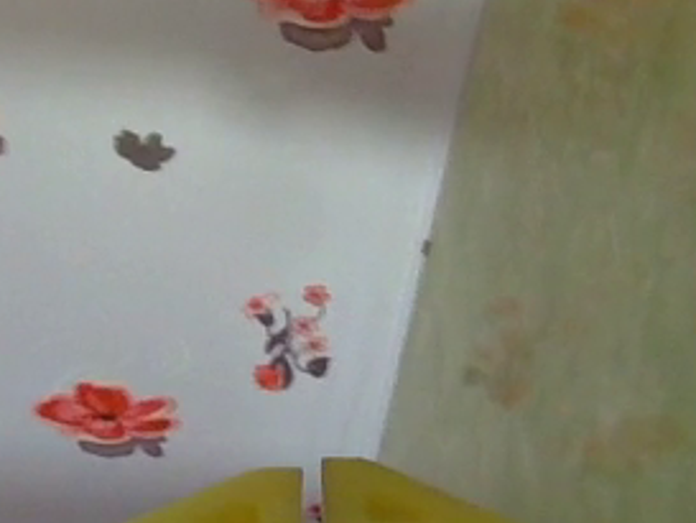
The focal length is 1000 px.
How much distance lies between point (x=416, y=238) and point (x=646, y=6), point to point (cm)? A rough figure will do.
Approx. 36 cm.

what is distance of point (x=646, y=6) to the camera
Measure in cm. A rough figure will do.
Approx. 42 cm.

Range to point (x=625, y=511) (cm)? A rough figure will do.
Approx. 42 cm.

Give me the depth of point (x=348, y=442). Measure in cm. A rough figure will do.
Approx. 89 cm.

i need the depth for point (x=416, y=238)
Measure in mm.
Approx. 762 mm.

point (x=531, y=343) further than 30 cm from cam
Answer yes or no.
Yes.

